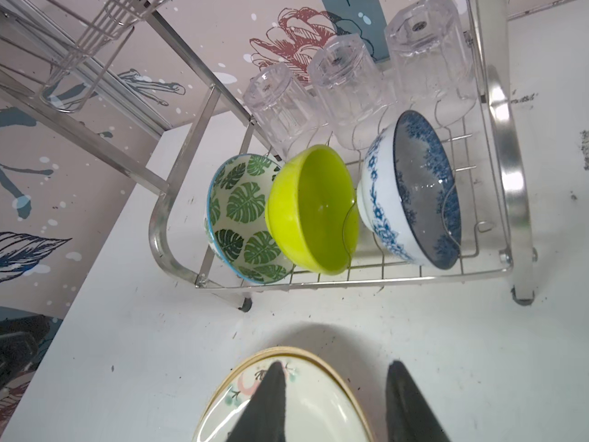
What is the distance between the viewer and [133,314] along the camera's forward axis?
1.768 ft

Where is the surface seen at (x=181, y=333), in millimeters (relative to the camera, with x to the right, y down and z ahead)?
(-150, 143, 458)

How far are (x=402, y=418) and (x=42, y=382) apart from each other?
71.2 centimetres

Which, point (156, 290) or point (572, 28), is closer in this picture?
point (572, 28)

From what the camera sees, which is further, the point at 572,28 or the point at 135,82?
the point at 135,82

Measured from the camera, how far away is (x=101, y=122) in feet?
2.531

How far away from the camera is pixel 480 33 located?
0.142 metres

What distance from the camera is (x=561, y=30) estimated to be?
32.2 centimetres

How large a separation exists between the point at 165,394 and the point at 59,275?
0.434 m

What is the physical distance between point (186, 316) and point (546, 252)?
17.49 inches

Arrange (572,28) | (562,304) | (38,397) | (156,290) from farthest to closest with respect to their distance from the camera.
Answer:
(38,397)
(156,290)
(572,28)
(562,304)

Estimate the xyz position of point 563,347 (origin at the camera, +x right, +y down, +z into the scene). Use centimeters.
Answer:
(20.7, 9.1, 21.6)

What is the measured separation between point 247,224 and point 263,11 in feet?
1.255

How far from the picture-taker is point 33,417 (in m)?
0.559

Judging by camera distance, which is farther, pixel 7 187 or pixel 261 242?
pixel 7 187

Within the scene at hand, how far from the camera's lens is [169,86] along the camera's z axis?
748 mm

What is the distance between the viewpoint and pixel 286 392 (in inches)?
11.75

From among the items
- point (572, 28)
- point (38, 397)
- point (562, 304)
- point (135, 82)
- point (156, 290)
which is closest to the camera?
point (562, 304)

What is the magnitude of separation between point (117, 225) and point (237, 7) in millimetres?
488

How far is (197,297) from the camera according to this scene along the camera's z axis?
0.474m

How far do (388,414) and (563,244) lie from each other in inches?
10.24

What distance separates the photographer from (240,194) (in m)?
0.354

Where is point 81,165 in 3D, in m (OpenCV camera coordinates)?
(-0.460, -0.117, 0.741)
